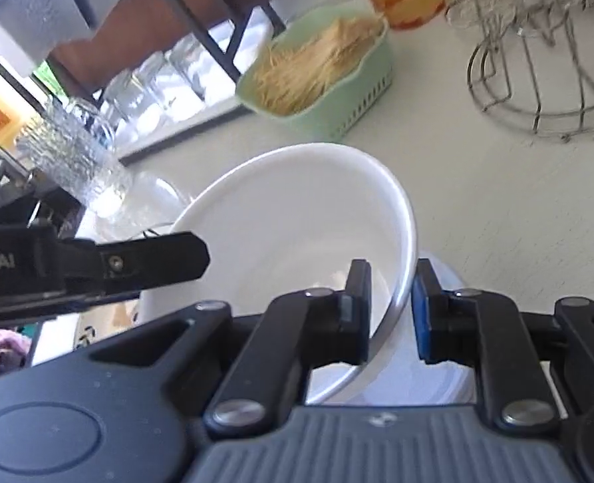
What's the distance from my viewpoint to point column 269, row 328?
roughly 87 millimetres
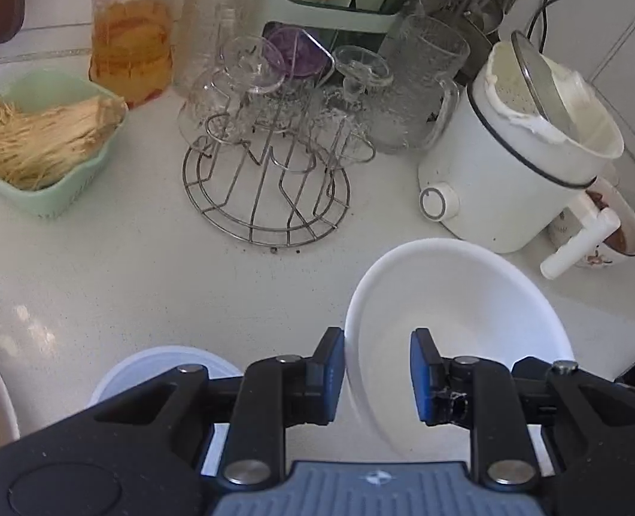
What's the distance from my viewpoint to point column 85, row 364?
roughly 293 millimetres
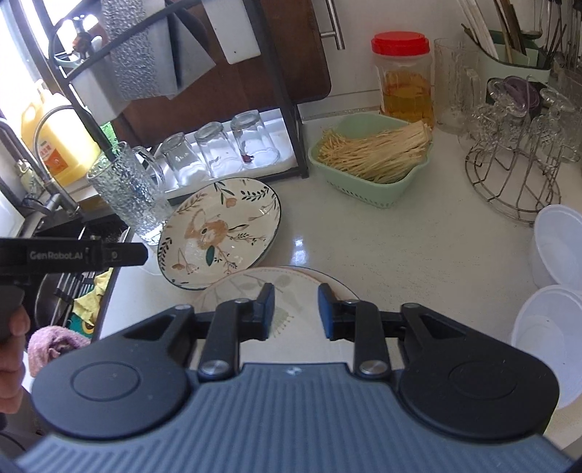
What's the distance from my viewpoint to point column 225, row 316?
roughly 81 millimetres
